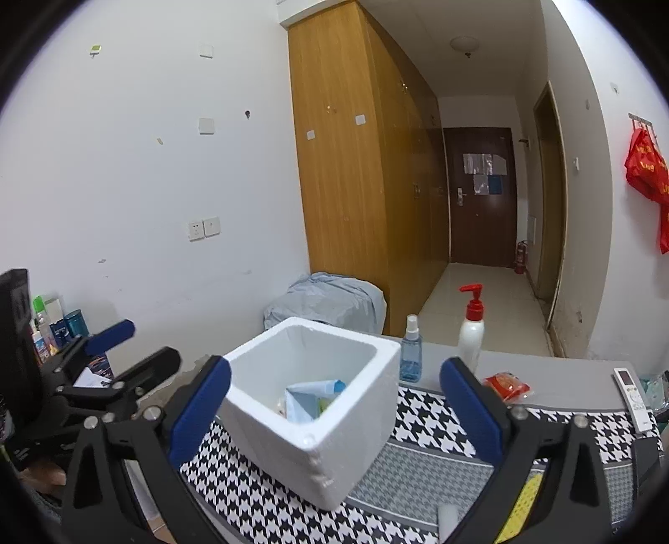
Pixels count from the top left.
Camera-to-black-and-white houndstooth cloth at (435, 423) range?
33.6 cm
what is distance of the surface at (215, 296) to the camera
119.8 cm
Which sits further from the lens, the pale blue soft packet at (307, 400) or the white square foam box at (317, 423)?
the pale blue soft packet
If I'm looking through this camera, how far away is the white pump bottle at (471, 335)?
33.3 cm
